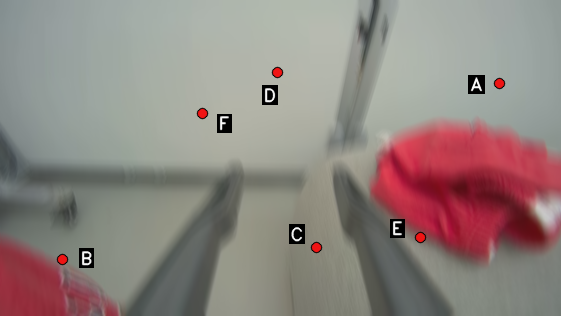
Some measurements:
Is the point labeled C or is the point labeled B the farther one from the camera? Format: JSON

{"answer": "point labeled B"}

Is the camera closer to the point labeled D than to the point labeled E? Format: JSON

{"answer": false}

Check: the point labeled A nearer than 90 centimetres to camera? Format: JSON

{"answer": true}

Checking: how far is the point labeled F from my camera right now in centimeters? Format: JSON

{"answer_cm": 60.2}

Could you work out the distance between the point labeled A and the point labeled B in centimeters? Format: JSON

{"answer_cm": 119.4}

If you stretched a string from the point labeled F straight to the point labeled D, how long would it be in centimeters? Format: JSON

{"answer_cm": 22.5}

